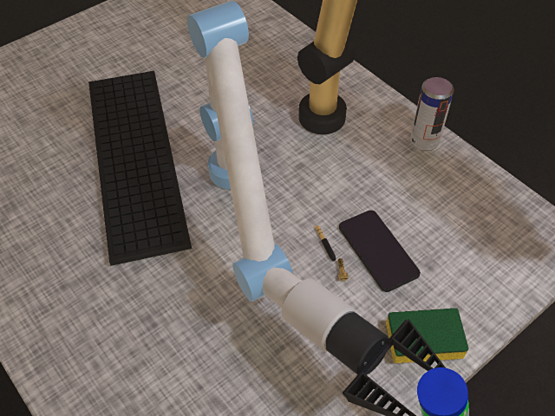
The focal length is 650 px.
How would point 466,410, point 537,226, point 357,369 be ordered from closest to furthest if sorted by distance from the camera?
point 466,410 → point 357,369 → point 537,226

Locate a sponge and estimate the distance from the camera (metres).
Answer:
(434, 330), 0.918 metres

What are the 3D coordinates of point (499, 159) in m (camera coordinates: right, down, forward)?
(0.777, -0.169, 2.266)

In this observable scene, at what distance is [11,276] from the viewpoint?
1.014 meters

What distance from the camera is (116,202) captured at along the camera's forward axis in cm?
108.0

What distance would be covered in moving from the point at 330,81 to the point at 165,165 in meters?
0.323

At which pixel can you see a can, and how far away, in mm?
(431, 113), 1091 mm

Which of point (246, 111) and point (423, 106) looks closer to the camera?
point (246, 111)

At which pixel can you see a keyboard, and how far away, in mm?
(136,170), 1127 mm

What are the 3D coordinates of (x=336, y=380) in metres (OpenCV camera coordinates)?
(0.082, 0.243, 0.906)

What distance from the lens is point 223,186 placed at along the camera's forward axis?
1110mm

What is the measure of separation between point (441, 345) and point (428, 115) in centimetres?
40.0

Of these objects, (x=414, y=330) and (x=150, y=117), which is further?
(x=150, y=117)

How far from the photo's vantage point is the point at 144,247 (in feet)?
3.362

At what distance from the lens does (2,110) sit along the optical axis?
1.240 metres

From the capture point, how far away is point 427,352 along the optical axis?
30.88 inches

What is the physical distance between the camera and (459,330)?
3.013 ft

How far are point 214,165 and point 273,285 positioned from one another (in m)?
0.312

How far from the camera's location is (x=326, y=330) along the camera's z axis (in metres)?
0.801

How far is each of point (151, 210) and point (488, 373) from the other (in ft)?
3.808

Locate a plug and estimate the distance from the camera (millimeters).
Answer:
[326, 244], 1034 millimeters
